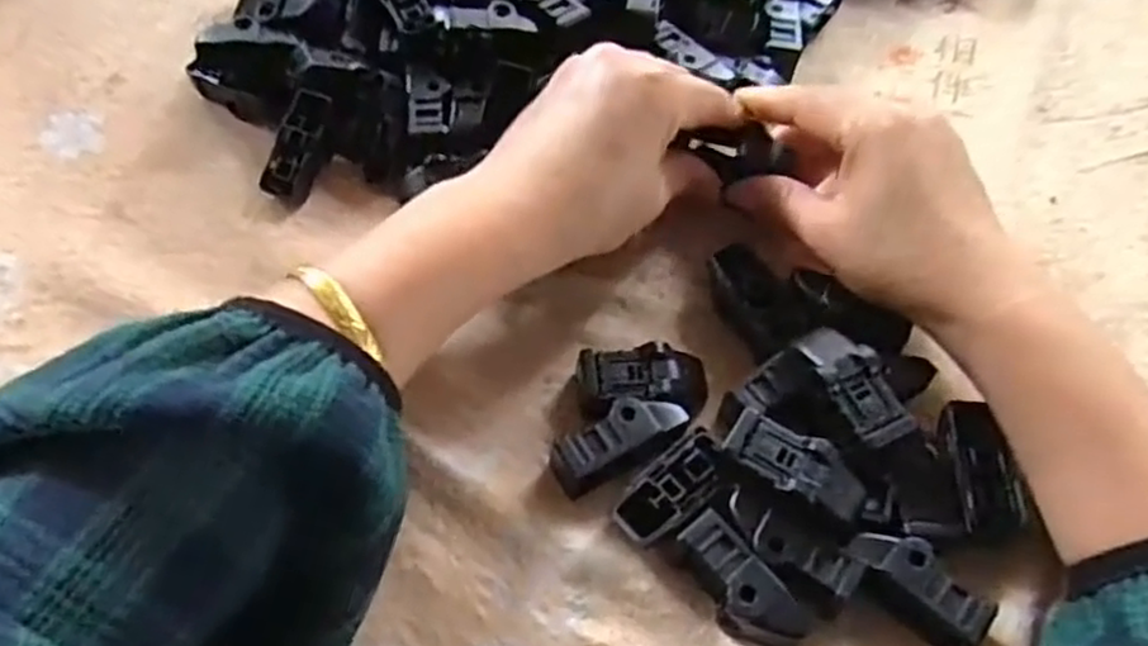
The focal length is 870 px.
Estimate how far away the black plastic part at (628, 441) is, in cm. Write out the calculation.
Edges: (557, 481), (676, 404)
Actual size ≈ 5.0 cm
Size in the image = √((676 - 557)² + (481 - 404)²) = 142 px
Distance = focal length · actual size / size in the image = 870 · 5.0 / 142 = 30.6 cm
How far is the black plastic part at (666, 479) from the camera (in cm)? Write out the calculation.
Edges: (622, 530), (719, 448)
Actual size ≈ 4.4 cm
Size in the image = √((719 - 622)² + (530 - 448)²) = 127 px
Distance = focal length · actual size / size in the image = 870 · 4.4 / 127 = 30.1 cm
